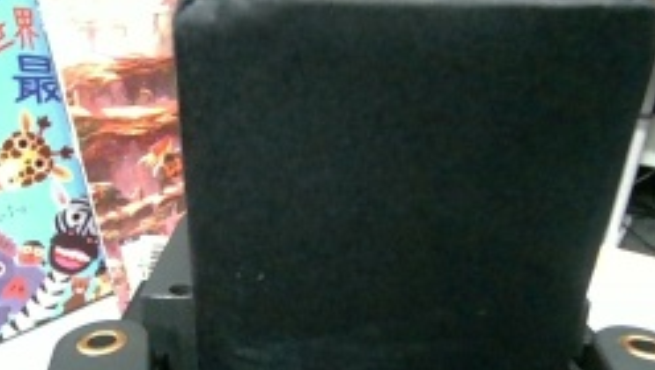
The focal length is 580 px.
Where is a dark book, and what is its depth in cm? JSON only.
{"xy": [408, 114], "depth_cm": 5.5}
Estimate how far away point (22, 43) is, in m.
0.317
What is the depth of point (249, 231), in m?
0.061
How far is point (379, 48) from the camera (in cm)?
5.3
